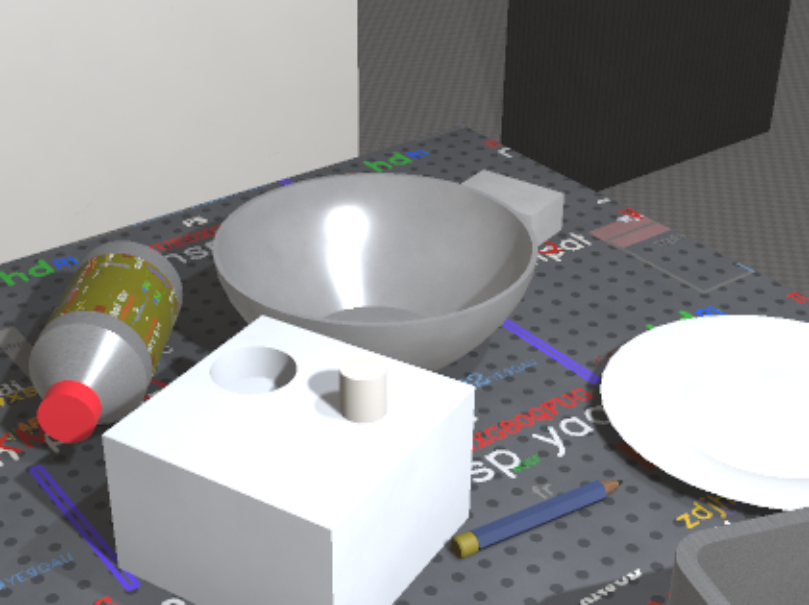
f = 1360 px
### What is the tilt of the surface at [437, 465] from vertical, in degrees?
About 0°.

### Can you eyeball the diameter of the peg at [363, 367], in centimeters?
About 2 cm.

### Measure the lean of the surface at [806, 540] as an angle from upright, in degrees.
About 0°.

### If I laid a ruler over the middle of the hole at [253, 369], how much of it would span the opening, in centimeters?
About 4 cm.

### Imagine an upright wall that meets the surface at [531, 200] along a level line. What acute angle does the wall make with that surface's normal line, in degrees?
About 1°.

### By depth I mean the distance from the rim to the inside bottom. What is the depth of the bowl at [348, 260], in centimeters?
About 7 cm.

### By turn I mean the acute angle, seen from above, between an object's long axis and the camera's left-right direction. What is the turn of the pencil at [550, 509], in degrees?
About 32°.

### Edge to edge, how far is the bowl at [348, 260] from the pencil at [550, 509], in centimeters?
About 10 cm.

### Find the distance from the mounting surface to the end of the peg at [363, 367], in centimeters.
About 2 cm.

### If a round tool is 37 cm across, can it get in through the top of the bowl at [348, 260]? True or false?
False.

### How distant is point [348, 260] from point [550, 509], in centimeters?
About 25 cm.

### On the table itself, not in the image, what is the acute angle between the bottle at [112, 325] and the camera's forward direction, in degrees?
About 4°.

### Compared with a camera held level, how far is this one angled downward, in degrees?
About 30°.

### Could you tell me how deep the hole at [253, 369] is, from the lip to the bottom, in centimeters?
About 2 cm.

